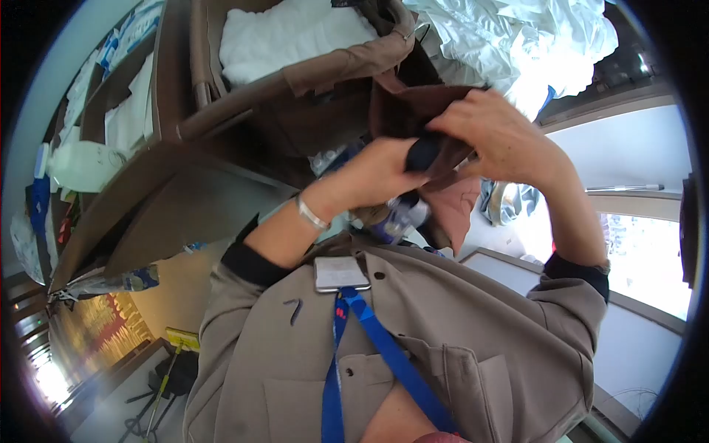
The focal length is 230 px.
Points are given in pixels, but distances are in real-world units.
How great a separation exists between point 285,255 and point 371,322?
0.13 m

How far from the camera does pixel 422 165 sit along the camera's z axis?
221 mm

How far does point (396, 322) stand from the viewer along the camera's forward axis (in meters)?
0.19

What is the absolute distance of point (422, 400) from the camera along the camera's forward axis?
122 millimetres

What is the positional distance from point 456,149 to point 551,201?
115mm

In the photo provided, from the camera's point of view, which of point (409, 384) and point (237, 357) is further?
point (237, 357)

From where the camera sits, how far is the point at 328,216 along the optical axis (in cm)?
25.0

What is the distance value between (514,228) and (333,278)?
1.59m

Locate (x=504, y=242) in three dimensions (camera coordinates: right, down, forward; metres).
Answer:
(1.079, 0.083, 1.322)

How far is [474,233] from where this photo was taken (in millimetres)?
1319

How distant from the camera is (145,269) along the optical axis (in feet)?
2.37

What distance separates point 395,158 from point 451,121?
75 mm

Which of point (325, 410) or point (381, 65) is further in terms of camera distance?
point (381, 65)

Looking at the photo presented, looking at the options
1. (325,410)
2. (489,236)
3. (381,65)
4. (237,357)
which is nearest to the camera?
(325,410)

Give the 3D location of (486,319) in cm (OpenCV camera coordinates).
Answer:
(12.4, 8.0, 16.9)

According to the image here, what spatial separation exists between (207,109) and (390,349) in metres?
0.28

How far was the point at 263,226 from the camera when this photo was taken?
0.868 ft

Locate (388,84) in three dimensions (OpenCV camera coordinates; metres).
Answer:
(0.045, -0.169, 0.221)

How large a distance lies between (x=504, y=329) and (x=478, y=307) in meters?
0.04

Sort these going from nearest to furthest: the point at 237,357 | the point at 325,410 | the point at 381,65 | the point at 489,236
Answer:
the point at 325,410 < the point at 237,357 < the point at 381,65 < the point at 489,236

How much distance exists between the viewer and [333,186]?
9.45 inches

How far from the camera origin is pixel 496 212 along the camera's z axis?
1.22 m

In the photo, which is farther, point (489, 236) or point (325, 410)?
point (489, 236)
